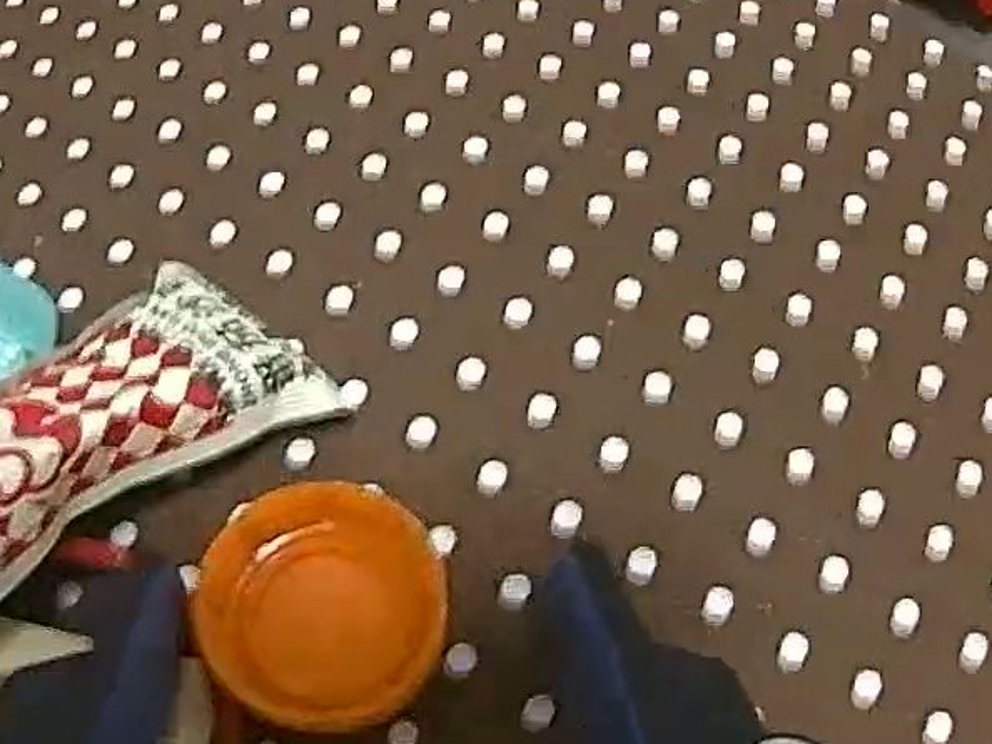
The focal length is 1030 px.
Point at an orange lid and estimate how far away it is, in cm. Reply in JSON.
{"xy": [316, 621], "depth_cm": 11.7}
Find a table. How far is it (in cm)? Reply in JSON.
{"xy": [695, 223], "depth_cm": 15.5}
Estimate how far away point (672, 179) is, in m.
0.16
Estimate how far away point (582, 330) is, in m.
0.15
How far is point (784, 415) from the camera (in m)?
0.14
